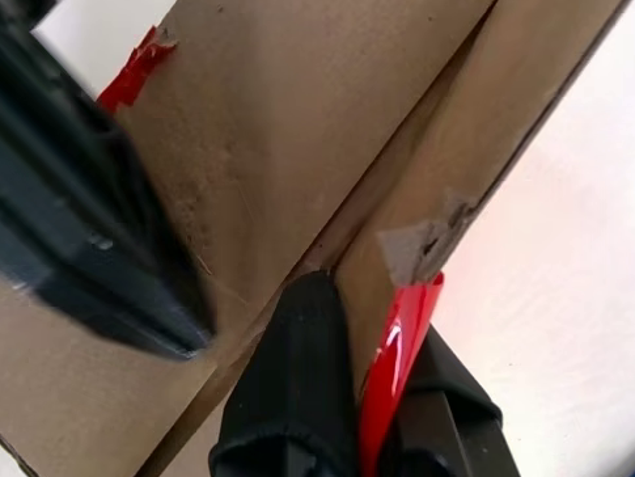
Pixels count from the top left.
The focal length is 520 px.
Query: Kindly provide the distance between the surface at column 372, row 198 and the surface at column 309, row 303. Tell me briefly.
Result: Estimated: 26 mm.
Query: In this image, which is closer: the surface at column 34, row 401 or the surface at column 537, row 409? Answer in a sentence.
Result: The surface at column 34, row 401 is closer.
Query: Distance from the surface at column 237, row 235 to the surface at column 537, row 409? Tell me briefly.
Result: Close to 141 mm.
Query: Give me the range from the camera to the surface at column 309, row 303. Answer in a sentence.
Result: That's 81 mm.
Query: Can you tell how far the surface at column 304, row 235 is from the camera? Tell me briefly.
Result: About 99 mm from the camera.
Query: Tell which is farther away: the surface at column 530, row 378 or the surface at column 372, row 198. Answer in a sentence.
Result: The surface at column 530, row 378 is the farther one.
Query: Camera-to-surface at column 237, row 235 range? Answer in a sentence.
Result: That's 101 mm.
Query: In the actual world, the surface at column 530, row 378 is how far from the surface at column 304, row 235? Tell me briefly.
Result: 127 mm
